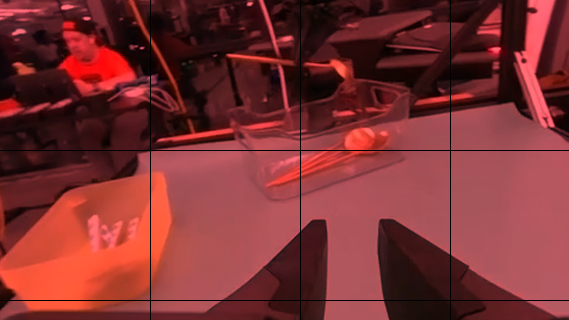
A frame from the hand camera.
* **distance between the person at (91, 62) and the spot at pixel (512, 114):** 273.4 centimeters.
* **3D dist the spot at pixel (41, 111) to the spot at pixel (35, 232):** 200.5 centimeters.
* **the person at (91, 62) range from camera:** 272.3 centimeters.
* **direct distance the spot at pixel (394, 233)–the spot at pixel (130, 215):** 51.1 centimeters.
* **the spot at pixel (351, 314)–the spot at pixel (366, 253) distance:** 8.3 centimeters.
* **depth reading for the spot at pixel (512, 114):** 67.6 centimeters.
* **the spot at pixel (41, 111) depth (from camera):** 213.5 centimeters.
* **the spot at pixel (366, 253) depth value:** 38.7 centimeters.
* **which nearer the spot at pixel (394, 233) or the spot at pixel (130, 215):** The spot at pixel (394, 233).
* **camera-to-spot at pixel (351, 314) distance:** 31.6 centimeters.
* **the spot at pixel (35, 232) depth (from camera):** 43.5 centimeters.
